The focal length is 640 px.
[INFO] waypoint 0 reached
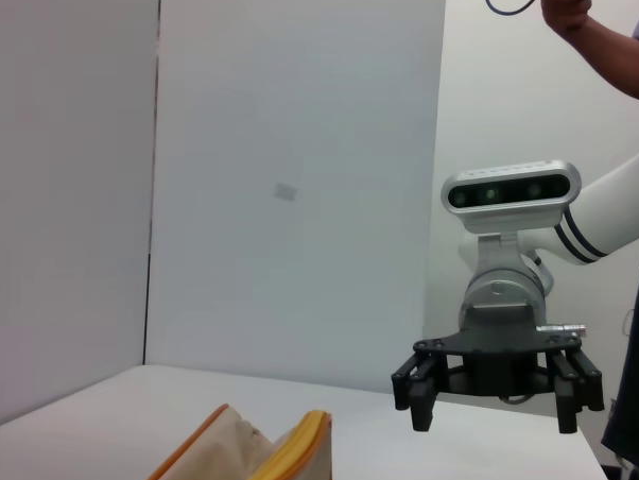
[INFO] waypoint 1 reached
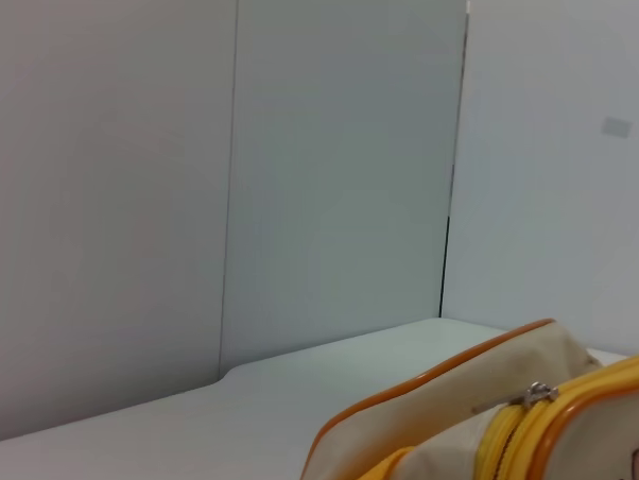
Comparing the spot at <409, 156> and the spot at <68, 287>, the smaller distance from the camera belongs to the spot at <68, 287>.
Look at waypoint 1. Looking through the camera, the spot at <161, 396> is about 22.0 in away.
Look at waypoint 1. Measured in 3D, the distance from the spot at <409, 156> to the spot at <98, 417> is 19.6 in.
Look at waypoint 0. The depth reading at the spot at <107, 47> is 32.8 in.
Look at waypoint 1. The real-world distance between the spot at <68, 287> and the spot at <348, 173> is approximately 13.8 in.
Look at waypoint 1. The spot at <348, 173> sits 28.8 in from the camera.
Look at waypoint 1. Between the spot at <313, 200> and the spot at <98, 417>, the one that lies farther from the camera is the spot at <313, 200>.
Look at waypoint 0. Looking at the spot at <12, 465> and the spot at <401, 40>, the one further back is the spot at <401, 40>.
